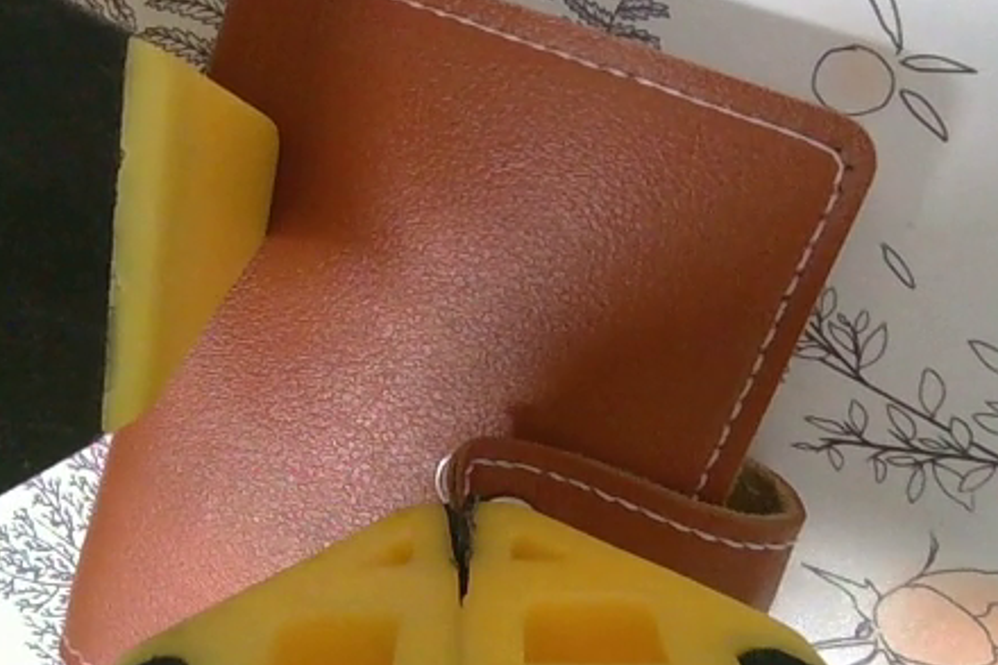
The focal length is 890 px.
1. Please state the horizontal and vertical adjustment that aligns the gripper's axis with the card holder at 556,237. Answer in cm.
1.1 right; 2.8 up
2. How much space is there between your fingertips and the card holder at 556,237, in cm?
3.5
